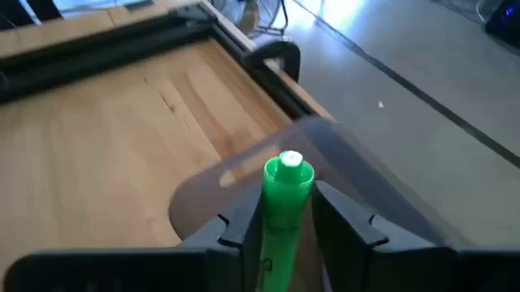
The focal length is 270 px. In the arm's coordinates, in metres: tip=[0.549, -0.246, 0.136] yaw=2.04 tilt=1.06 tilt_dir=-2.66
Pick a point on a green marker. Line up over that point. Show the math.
Green marker: at (286, 188)
Going straight down, the gripper lands at: (290, 192)
Offset right in the image: about -0.002 m
Offset up in the image: about -0.009 m
Image right, in the arm's axes = (cos(yaw), sin(yaw)) = (cos(2.04), sin(2.04)) = (-0.452, 0.892)
Image up, in the arm's axes = (-sin(yaw), cos(yaw)) = (-0.892, -0.452)
Move = offset right * image right + offset up * image up = -0.002 * (-0.452, 0.892) + (-0.009) * (-0.892, -0.452) = (0.009, 0.002) m
New position = tip + move = (0.549, -0.246) + (0.009, 0.002) = (0.558, -0.244) m
Length of the move = sqrt(0.009^2 + 0.002^2) = 0.009 m
Lined up before the move (within 0.02 m)? 0.009 < 0.02, so yes
